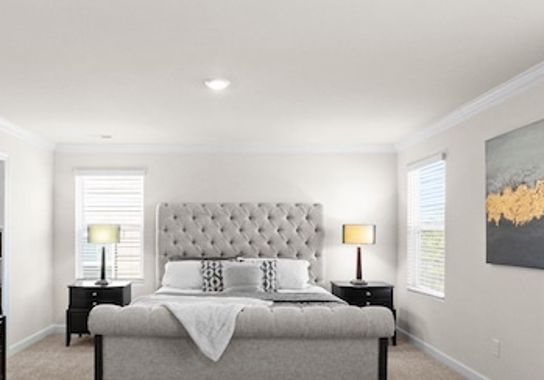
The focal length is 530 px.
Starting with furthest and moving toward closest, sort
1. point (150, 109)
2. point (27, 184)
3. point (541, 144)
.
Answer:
point (27, 184) → point (150, 109) → point (541, 144)

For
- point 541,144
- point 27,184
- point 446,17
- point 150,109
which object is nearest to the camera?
point 446,17

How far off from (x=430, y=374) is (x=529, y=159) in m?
2.14

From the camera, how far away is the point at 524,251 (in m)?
3.85

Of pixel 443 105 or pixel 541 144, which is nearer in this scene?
pixel 541 144

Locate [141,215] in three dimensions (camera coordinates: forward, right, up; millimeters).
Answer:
(6546, -1653, -330)

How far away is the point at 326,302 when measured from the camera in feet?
16.1

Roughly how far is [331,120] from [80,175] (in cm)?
326

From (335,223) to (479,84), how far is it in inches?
114

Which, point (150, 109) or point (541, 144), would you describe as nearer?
point (541, 144)

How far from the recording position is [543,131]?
371 cm

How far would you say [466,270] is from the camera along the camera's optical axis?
4803mm

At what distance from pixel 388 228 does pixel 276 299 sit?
236 cm

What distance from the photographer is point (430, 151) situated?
18.9 feet

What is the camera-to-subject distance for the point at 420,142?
6.08m

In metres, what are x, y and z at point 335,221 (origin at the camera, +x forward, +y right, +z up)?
(6.72, 0.79, -0.41)

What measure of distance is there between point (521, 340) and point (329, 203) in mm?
3137

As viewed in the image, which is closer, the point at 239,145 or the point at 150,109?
the point at 150,109

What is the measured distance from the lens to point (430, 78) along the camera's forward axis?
157 inches

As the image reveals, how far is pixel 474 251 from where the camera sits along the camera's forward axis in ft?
15.3

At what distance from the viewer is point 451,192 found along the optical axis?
17.1ft

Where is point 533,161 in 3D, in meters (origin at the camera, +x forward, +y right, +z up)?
(3.79, 1.78, 0.19)

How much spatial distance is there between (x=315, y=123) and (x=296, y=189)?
1396 millimetres
